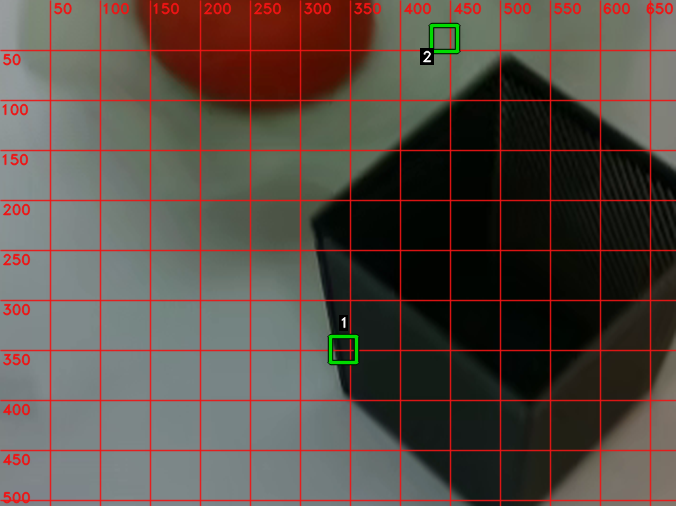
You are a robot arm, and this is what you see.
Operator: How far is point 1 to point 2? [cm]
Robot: ~15.7 centimeters
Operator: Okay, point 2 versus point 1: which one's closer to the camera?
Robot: The closer one is point 1.
